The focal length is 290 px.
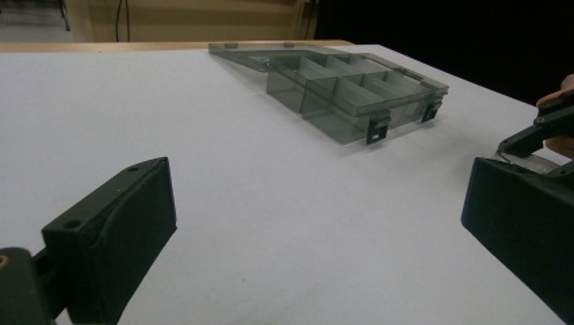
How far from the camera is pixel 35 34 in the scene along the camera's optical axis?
2094 mm

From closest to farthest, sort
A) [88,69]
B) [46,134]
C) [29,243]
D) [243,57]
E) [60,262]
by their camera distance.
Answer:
[60,262] < [29,243] < [46,134] < [88,69] < [243,57]

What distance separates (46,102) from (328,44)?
0.588 metres

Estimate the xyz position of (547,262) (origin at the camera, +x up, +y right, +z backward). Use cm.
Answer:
(-2.3, 6.1, -6.8)

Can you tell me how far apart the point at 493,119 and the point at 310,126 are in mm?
294

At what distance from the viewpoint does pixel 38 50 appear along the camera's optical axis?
1.191 ft

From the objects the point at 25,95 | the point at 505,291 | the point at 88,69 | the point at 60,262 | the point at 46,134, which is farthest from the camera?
the point at 88,69

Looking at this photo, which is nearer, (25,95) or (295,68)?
(25,95)

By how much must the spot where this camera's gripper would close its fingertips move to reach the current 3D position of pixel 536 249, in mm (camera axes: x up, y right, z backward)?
(-15, 50, 42)

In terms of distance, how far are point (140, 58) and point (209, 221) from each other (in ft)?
0.919

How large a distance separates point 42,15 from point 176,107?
10.379 feet

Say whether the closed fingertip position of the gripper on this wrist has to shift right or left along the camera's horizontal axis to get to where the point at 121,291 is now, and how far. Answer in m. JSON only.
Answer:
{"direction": "left", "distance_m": 0.047}

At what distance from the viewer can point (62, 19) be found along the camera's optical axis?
246.8 cm

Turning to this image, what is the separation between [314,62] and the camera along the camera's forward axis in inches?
13.16

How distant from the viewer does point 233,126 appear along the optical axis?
0.883 feet

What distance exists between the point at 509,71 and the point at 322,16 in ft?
3.101

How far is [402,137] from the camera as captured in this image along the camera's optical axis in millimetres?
316

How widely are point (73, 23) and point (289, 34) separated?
3.835ft

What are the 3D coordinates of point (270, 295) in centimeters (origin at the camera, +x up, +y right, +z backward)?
(-6.6, -0.8, -14.5)

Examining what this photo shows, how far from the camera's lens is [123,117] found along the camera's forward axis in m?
0.249

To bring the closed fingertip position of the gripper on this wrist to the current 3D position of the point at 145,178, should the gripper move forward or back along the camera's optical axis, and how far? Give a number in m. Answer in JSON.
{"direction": "back", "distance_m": 0.035}

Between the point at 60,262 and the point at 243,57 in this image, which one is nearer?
the point at 60,262

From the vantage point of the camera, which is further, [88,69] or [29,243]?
[88,69]

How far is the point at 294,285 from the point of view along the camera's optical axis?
0.152m

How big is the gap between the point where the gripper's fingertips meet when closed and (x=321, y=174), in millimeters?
125

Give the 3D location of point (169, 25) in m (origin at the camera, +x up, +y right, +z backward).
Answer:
(0.668, -0.565, -1.423)

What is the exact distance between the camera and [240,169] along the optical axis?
22.1 centimetres
